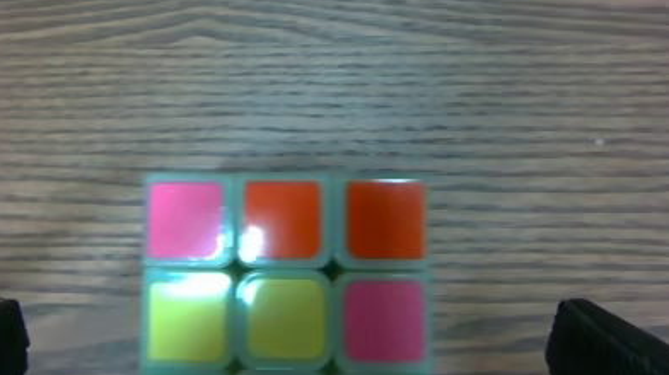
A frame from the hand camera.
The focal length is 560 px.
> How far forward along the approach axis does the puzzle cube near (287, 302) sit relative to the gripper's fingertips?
That'd be 0.9 cm.
